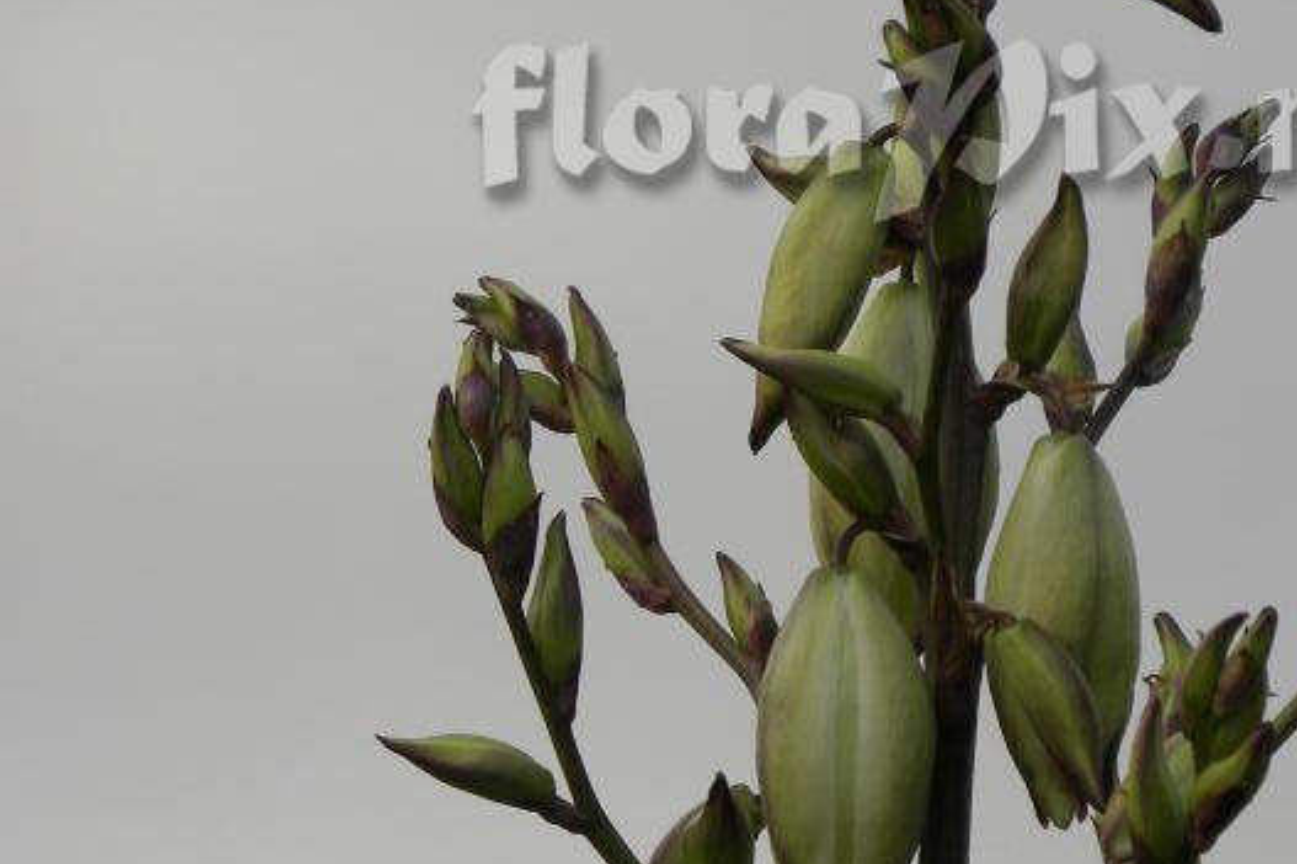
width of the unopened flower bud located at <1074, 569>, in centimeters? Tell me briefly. The unopened flower bud located at <1074, 569>: about 2 cm.
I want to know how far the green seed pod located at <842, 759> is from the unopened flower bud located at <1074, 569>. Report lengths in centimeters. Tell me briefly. Roughly 4 cm.
